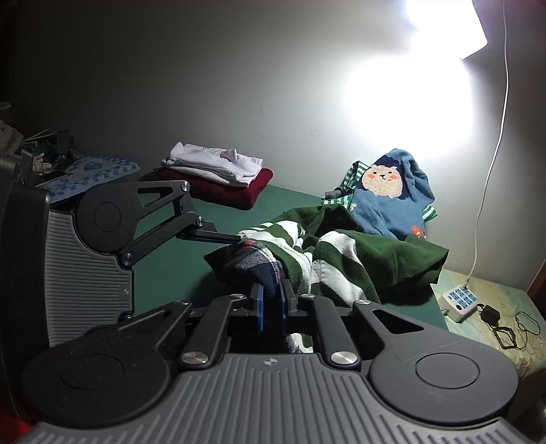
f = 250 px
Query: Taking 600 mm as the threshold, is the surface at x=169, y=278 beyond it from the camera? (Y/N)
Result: N
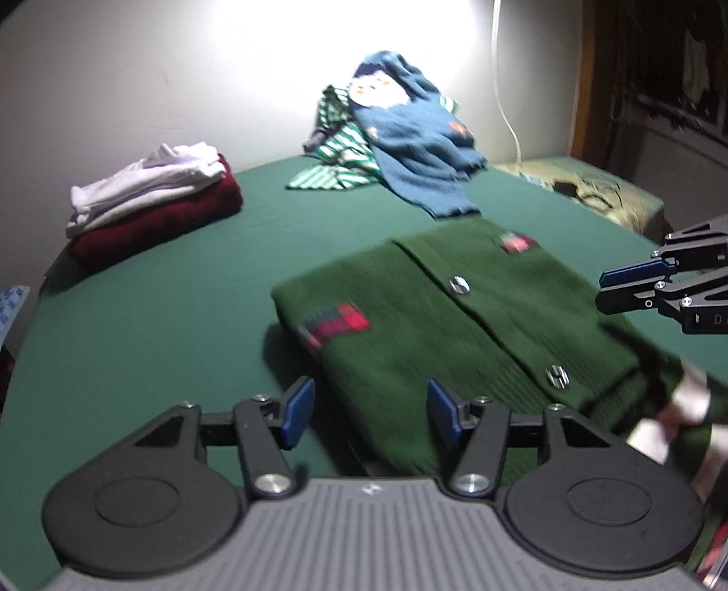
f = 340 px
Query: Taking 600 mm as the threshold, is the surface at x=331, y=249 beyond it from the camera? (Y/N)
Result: N
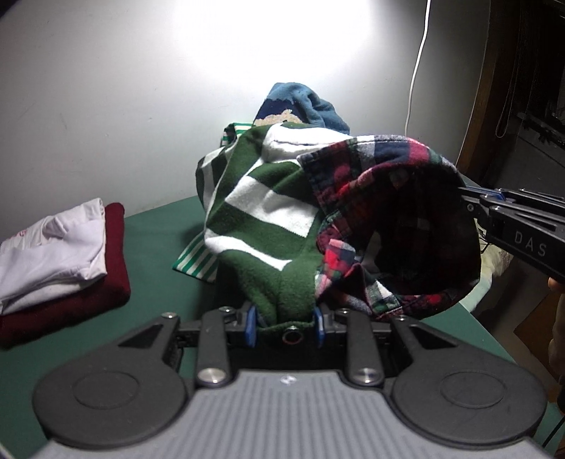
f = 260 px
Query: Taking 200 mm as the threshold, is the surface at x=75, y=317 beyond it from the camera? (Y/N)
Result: Y
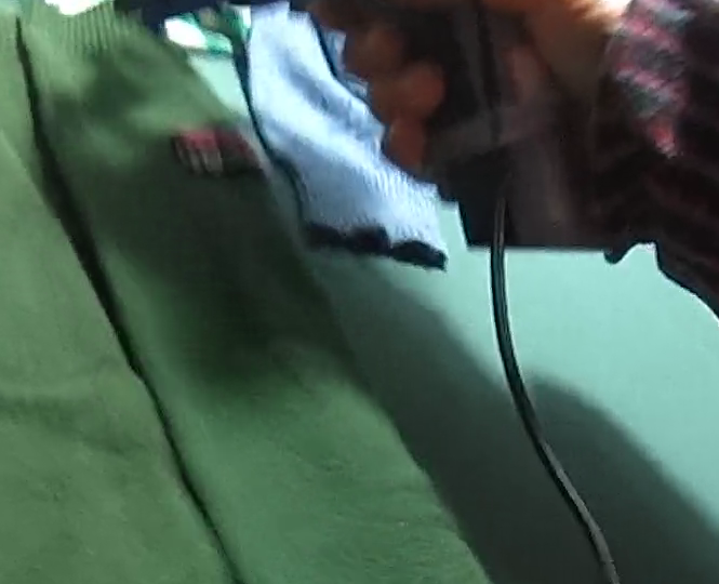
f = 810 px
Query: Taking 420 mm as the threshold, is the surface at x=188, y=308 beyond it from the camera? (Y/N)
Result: N
